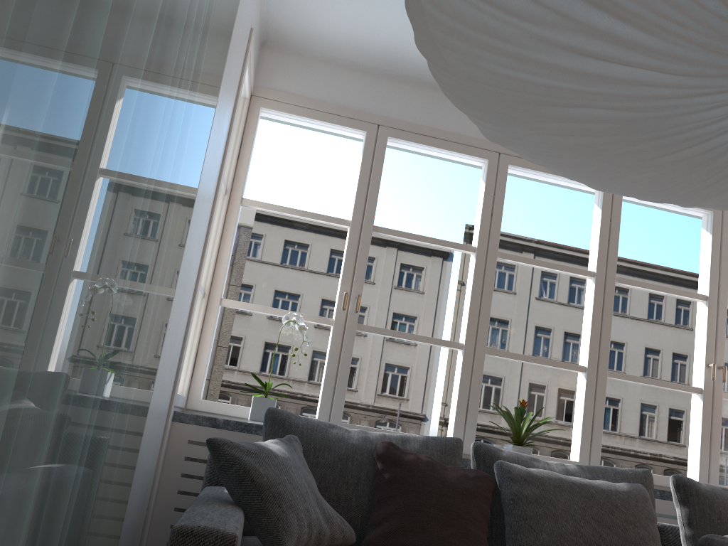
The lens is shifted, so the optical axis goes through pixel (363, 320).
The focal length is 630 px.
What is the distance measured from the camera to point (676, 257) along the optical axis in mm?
24013

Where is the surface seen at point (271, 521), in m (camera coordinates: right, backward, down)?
(-0.27, -1.87, 0.60)

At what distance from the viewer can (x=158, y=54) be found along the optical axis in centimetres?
135

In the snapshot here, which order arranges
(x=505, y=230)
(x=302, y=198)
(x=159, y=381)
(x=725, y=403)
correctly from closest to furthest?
(x=159, y=381) → (x=505, y=230) → (x=302, y=198) → (x=725, y=403)

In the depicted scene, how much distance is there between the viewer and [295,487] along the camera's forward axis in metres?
2.01

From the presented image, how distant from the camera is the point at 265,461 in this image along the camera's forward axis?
6.60 feet

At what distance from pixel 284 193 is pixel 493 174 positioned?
27.8 m

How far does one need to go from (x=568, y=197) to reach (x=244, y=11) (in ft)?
84.9

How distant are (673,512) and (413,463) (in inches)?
57.4

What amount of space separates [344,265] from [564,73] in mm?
2205

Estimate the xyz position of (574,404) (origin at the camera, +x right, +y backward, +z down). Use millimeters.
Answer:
(16770, -50187, 6753)

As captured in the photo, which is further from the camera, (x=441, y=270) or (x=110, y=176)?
(x=441, y=270)

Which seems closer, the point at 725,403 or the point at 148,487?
the point at 148,487

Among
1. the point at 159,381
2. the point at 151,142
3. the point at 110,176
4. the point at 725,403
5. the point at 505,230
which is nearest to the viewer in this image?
the point at 110,176

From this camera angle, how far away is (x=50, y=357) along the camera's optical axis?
1034 mm

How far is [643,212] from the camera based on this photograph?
24.8 metres

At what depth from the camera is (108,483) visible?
5.42 ft

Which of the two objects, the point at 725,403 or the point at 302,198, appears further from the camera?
the point at 725,403

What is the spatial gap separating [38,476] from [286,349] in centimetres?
5912

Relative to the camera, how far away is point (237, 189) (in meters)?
3.19

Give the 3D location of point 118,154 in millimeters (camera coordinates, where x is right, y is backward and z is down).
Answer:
(-468, -1197, -315)

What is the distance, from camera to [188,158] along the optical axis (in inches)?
75.0

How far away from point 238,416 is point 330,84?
182cm
